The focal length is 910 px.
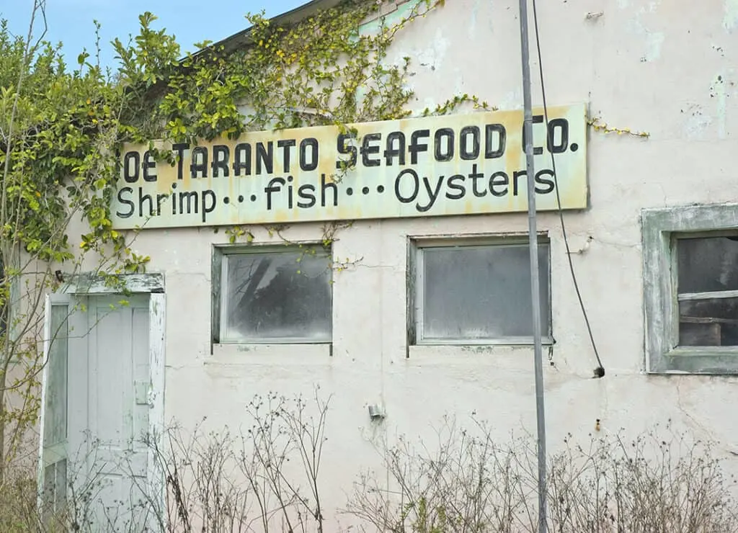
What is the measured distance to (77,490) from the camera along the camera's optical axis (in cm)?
720

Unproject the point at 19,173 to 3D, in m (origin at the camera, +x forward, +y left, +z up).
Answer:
(7.15, 2.74, 0.73)

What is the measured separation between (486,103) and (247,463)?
10.2 ft

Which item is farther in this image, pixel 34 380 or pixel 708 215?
pixel 34 380

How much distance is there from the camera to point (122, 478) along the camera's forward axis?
723 cm

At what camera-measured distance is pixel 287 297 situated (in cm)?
680

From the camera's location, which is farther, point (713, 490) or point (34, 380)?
point (34, 380)

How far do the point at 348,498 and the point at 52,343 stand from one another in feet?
8.78

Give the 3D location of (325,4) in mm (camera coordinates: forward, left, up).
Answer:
(6645, 318, 1913)

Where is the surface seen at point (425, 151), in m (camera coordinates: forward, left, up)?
(6.26, -0.39, 0.79)

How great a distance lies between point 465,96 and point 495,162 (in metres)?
0.54

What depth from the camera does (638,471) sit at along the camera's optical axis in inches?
215

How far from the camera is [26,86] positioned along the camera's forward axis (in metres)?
8.21

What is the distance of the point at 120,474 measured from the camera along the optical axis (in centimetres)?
727

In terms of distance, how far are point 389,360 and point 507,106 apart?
6.27 feet

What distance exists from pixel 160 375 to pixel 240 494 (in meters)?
1.12

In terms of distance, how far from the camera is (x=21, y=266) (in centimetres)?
751

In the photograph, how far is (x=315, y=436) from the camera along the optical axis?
648cm

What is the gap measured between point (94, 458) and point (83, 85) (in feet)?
9.84

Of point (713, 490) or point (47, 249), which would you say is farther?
point (47, 249)

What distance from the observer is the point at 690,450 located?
5.55 metres
